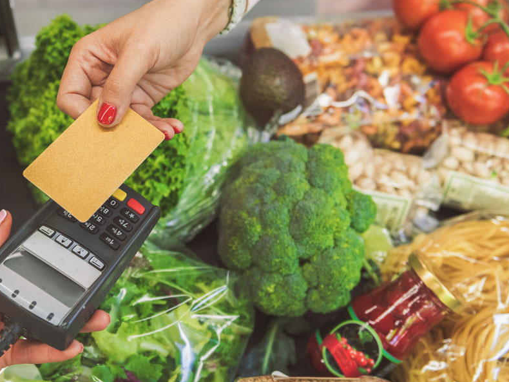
Estimate the distance between the camera and pixel (19, 285). Reply in plain English.
=> Pixel (19, 285) is at a depth of 506 millimetres.
What's the distance between pixel (281, 286) and the gold credit card at (92, 160)? Reply in plain English.
=> The estimated distance from the gold credit card at (92, 160) to pixel (281, 286) is 225 millimetres.
The gold credit card at (92, 160) is how far from the camera? Reply in plain English.
=> Along the camera's viewing axis, the gold credit card at (92, 160) is 511 millimetres out.
I'd like to know the distance between the plastic packaging at (357, 80) and the card payment terminal at (65, 265). Reply in plain English.
=> The vector from the plastic packaging at (357, 80) to the card payment terminal at (65, 265) has a length of 414 millimetres.
Say which is nearer to the lens: the jar of red sauce at (383, 323) or the clear plastic bag of salad at (206, 147). Reply in plain English.
=> Of the jar of red sauce at (383, 323) and the clear plastic bag of salad at (206, 147), nearest the camera position is the jar of red sauce.
How far off is the card payment terminal at (65, 265) from whoever took this picture? Reply in plain English.
=> The camera depth at the card payment terminal at (65, 265) is 520 millimetres.
I need the actual distance from the bagged mixed greens at (172, 161) to the clear plastic bag of salad at (206, 147), not the on-screen one. Reply in plain English.
=> The bagged mixed greens at (172, 161) and the clear plastic bag of salad at (206, 147) are 62 millimetres apart.
